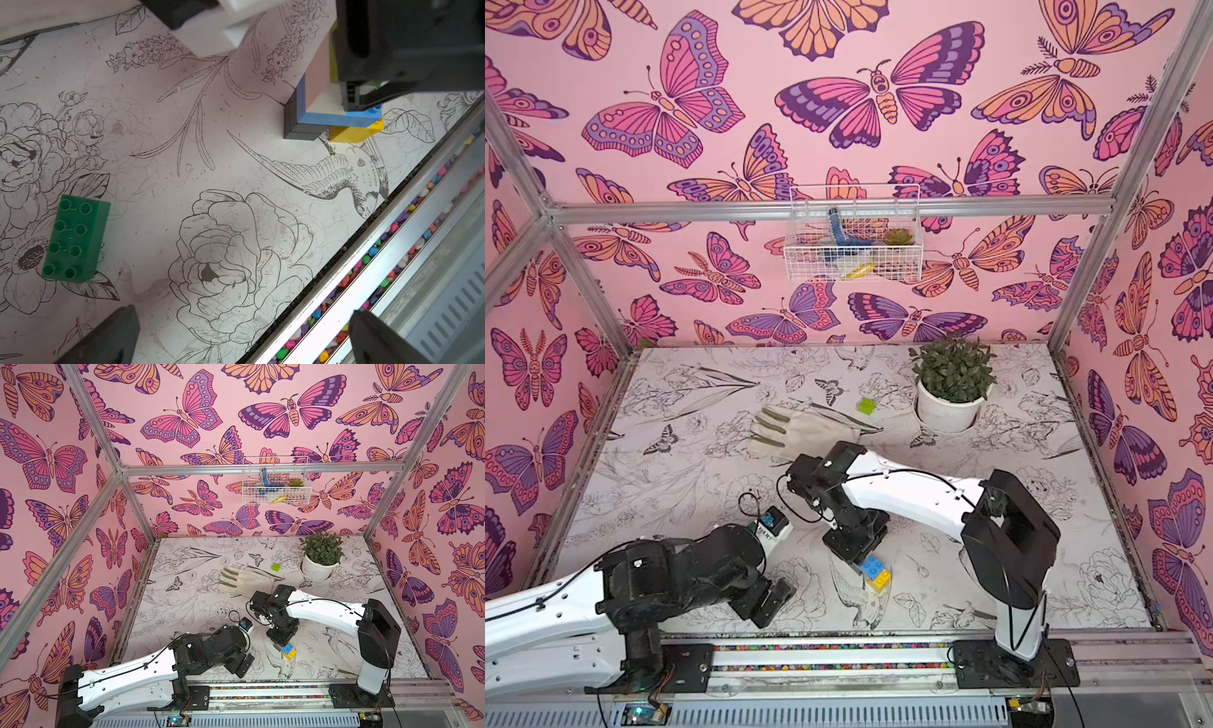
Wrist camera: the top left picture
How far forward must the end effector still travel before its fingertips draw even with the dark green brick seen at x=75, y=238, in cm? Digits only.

8.5

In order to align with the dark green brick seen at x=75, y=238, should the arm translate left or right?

left

